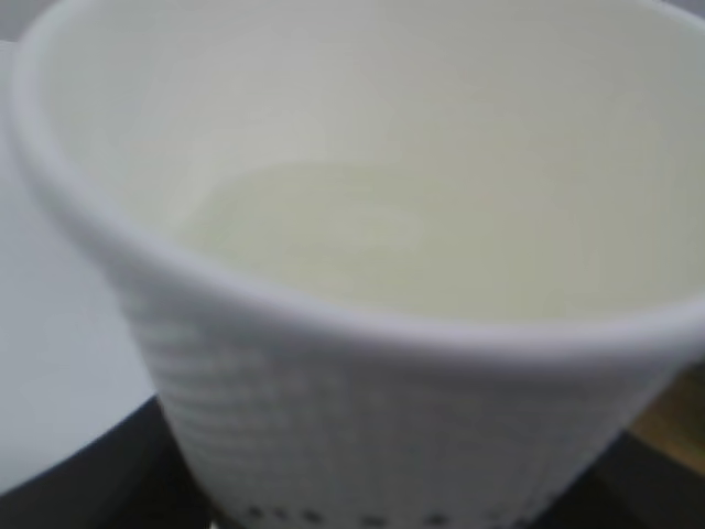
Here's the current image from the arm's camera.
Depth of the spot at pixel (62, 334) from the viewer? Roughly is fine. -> 0.23 metres.
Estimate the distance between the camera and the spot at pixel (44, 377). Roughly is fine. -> 0.21 metres.
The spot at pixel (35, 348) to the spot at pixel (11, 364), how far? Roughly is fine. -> 0.01 metres.
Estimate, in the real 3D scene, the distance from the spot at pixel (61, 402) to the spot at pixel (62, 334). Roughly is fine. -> 0.03 metres.
